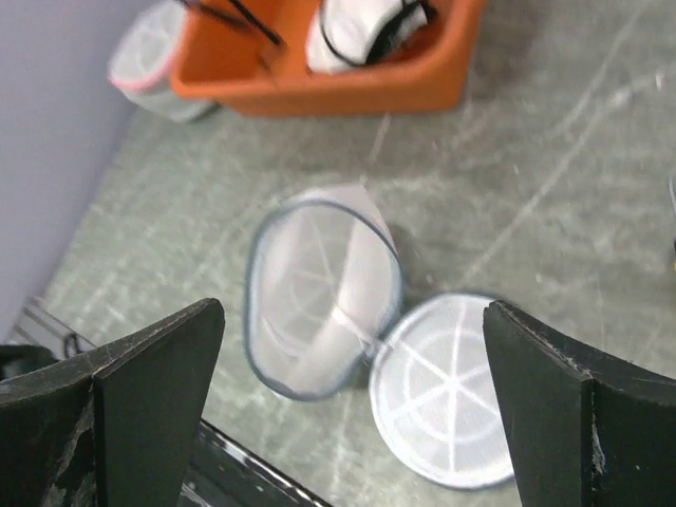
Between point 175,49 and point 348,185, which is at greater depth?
point 175,49
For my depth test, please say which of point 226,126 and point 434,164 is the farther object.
point 226,126
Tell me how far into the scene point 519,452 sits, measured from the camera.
~0.112 m
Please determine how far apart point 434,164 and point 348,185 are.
~0.103 m
